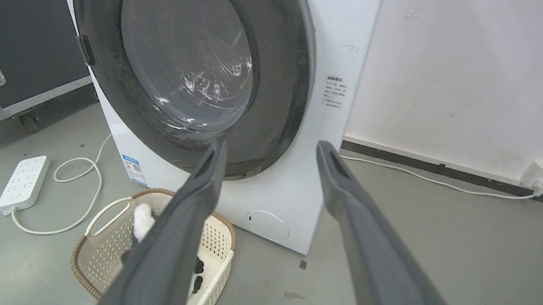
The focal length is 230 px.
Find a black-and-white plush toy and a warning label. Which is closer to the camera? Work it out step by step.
Black-and-white plush toy: pixel (145, 216), depth: about 52.1 cm
Warning label: pixel (334, 92), depth: about 33.6 cm
Depths: 33.6 < 52.1
Closer: warning label
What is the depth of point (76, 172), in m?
0.821
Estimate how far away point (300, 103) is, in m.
0.319
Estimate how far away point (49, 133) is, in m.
1.015
